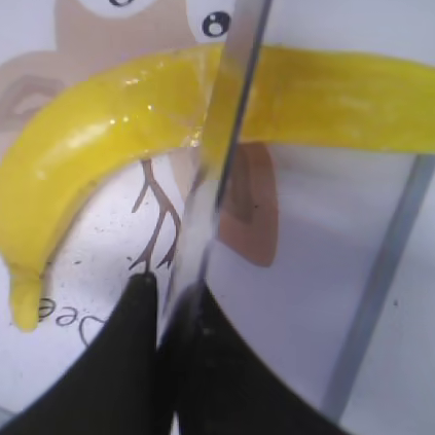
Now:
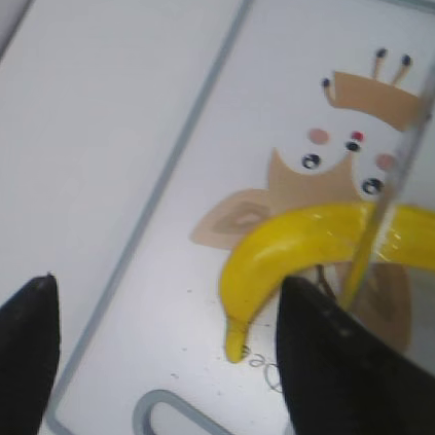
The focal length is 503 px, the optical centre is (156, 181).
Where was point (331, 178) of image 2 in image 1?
[155, 17]
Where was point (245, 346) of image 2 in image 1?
[45, 298]
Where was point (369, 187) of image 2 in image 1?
[212, 26]
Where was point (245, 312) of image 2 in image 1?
[35, 253]
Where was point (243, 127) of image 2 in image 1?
out of view
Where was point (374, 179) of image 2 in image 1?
[219, 12]
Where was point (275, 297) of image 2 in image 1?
[83, 219]
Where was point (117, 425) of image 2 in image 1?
out of view
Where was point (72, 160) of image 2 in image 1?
out of view
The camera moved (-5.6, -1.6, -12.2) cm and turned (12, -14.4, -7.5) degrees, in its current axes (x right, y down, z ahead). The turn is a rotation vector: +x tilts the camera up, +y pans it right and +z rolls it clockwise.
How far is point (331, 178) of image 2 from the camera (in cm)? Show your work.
Match in image 1: (155, 17)
Lens distortion: small
Without the rotation = (155, 17) rotated by (-12, 14.4, 7.5) degrees = (296, 134)
Parallax in y = 134 - 178 = -44 px
Pixels from centre = 134 - 181 = -47 px
Depth = (focal length · move down - pixels from centre · move ahead) / parallax = (503 · (-1.6) - (-47) · (-12.2)) / (-44) = (-804.8 - 573.4) / (-44) = -1378.2 / (-44) = 31.3 cm
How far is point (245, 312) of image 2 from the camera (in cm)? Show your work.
Match in image 1: (35, 253)
Lens distortion: small
Without the rotation = (35, 253) rotated by (-12, 14.4, 7.5) degrees = (146, 353)
Parallax in x = 146 - 245 = -99 px
Pixels from centre = 146 - 156 = -10 px
Depth = (focal length · move right - pixels from centre · move ahead) / parallax = (503 · (-5.6) - (-10) · (-12.2)) / (-99) = (-2816.8 - 122) / (-99) = -2938.8 / (-99) = 29.7 cm
